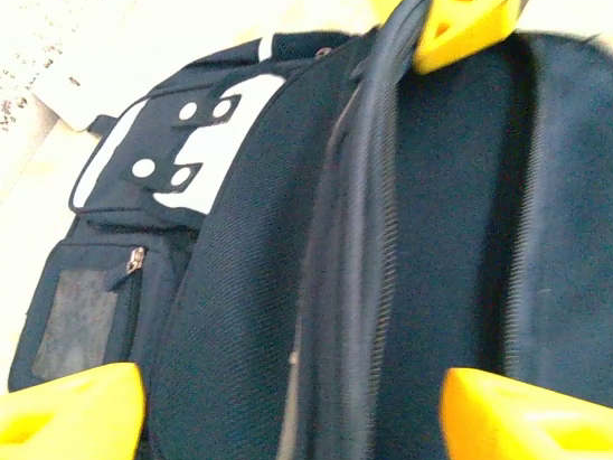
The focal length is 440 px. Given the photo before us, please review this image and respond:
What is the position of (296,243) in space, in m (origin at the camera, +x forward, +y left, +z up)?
(0.195, 0.004, -0.006)

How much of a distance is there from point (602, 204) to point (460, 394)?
0.115 metres

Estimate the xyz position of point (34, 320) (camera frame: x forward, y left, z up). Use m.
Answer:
(0.309, 0.198, -0.066)

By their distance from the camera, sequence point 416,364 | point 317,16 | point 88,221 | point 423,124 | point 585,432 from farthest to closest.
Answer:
point 317,16
point 88,221
point 423,124
point 416,364
point 585,432

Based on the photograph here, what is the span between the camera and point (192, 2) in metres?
0.542

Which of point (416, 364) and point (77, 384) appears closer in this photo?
point (77, 384)

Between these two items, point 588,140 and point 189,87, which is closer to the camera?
point 588,140

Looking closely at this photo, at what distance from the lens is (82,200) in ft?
1.084

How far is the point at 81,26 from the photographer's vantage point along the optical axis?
54.6cm

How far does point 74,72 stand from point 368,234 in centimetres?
52.4

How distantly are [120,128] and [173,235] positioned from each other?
16.1 cm

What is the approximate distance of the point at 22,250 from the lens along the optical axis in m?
0.454

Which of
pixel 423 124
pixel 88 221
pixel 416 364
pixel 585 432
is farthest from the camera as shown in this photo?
pixel 88 221

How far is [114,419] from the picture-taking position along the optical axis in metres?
0.080

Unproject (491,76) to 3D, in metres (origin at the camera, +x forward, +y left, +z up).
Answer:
(0.189, -0.079, 0.065)

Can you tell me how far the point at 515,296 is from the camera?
0.148 m

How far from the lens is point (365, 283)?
0.110m

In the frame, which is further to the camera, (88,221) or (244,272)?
(88,221)

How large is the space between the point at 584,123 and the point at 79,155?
1.590 feet

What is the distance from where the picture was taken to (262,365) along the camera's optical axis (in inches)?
6.97

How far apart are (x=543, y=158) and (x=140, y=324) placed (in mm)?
212

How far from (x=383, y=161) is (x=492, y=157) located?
7.6cm

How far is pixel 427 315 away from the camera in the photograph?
15.8cm
